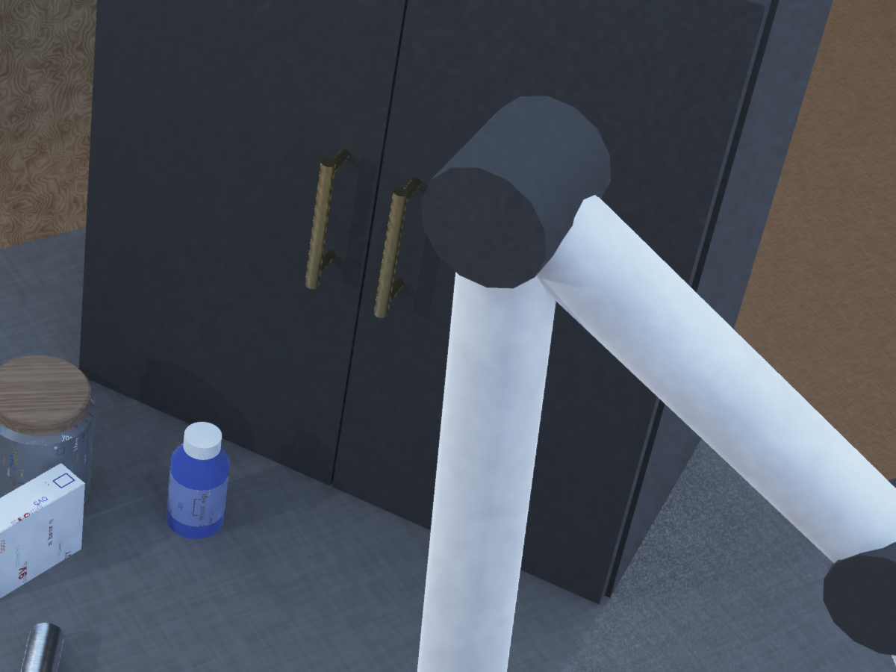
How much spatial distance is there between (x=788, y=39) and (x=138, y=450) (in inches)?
26.56

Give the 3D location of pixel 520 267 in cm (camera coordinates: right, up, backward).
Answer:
(3.4, 3.3, -109.4)

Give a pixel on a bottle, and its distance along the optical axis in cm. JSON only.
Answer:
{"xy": [198, 483], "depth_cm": 183.3}

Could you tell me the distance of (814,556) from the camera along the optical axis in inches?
77.28

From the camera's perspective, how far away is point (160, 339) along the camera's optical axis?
1.93 m

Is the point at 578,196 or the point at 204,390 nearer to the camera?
the point at 578,196

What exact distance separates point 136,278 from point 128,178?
10.0 centimetres

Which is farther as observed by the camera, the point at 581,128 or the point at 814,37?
the point at 814,37

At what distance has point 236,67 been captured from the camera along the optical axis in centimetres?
171.9

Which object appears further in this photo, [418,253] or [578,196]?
[418,253]

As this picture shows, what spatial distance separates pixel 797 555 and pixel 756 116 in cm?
49.6

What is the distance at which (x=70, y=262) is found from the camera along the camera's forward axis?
2.11 metres

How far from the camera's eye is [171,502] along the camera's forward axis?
186.3 cm

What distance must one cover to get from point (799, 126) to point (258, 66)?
7.179 ft

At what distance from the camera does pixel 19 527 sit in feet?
5.79

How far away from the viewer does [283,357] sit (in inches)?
73.80

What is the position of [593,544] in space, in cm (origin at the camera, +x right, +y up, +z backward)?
(11.8, -16.8, -184.5)

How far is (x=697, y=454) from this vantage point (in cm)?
203.8
